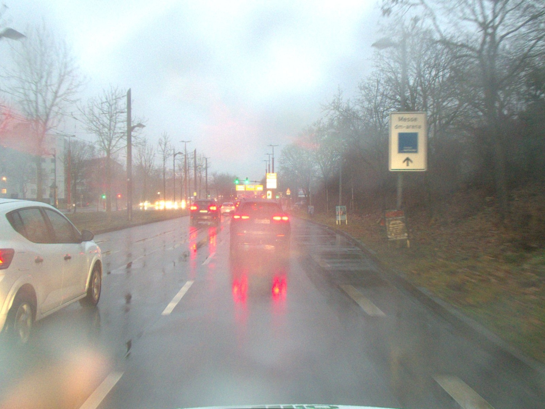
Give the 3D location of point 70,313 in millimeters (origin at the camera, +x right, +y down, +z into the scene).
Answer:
(-2427, 1245, 6583)

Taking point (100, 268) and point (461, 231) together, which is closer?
point (100, 268)

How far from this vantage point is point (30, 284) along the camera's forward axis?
211 inches

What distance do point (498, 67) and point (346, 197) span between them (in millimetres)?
5689

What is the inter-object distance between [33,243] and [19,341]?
1083 mm

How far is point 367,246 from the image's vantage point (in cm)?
1689

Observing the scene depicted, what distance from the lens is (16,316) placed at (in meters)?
4.82

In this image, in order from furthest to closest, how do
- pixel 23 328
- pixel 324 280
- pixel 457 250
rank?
1. pixel 324 280
2. pixel 457 250
3. pixel 23 328

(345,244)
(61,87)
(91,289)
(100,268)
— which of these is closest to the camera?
(100,268)

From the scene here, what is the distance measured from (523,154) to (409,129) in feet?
14.4

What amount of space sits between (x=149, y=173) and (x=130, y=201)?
6288 mm

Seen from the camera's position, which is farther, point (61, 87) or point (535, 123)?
point (61, 87)

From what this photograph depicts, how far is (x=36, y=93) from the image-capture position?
67.5 ft

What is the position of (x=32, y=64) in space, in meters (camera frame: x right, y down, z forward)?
(-8.97, -4.98, 20.39)

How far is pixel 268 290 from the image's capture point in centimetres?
1590

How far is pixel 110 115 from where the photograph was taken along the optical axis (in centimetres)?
3100

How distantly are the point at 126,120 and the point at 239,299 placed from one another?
1786 centimetres

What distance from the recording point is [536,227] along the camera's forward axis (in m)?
12.1

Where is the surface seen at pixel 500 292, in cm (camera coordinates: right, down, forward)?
(341, 126, 827)

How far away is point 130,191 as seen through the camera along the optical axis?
35.9 metres

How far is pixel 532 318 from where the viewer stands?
663 centimetres

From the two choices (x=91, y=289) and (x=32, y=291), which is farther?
(x=91, y=289)

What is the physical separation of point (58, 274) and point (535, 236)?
10.3 meters
